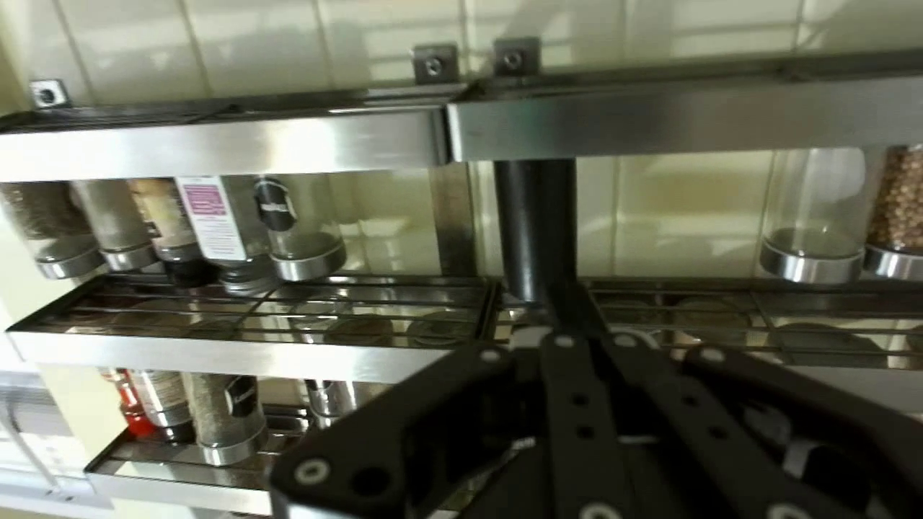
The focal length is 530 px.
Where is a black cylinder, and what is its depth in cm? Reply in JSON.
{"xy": [536, 182], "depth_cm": 23.4}
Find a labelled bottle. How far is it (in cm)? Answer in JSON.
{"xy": [40, 207], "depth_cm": 33.4}
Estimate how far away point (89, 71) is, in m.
0.338
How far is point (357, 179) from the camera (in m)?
0.339
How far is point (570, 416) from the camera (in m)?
0.092
